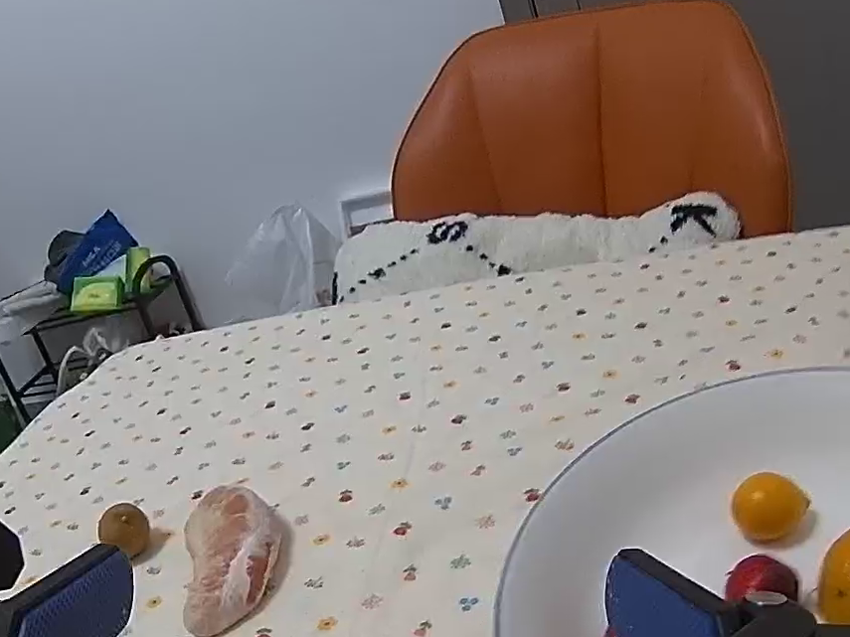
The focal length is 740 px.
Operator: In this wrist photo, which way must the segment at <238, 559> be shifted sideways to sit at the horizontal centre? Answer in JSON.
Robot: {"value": "right"}
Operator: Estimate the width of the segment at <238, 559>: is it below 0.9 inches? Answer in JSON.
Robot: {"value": false}
